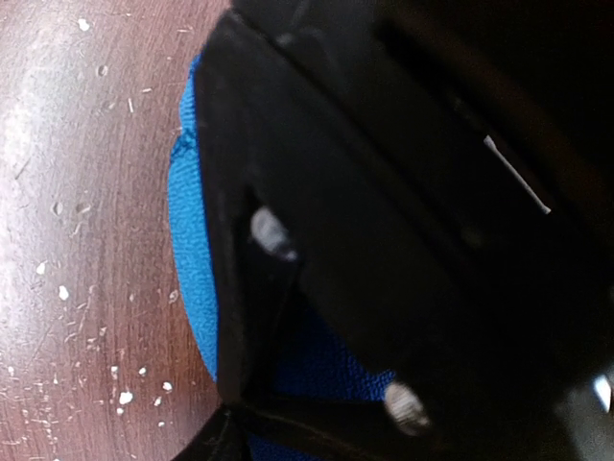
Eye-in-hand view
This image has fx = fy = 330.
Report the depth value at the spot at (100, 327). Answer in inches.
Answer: 3.2 inches.
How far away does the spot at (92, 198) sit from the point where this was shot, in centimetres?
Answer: 8.0 centimetres.
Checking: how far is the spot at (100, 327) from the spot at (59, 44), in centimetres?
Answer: 8.9 centimetres.
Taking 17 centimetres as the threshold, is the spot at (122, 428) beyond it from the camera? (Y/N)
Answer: N.
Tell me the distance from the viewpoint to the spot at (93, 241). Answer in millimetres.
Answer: 80 millimetres.
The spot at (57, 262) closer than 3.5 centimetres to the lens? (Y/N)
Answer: N.
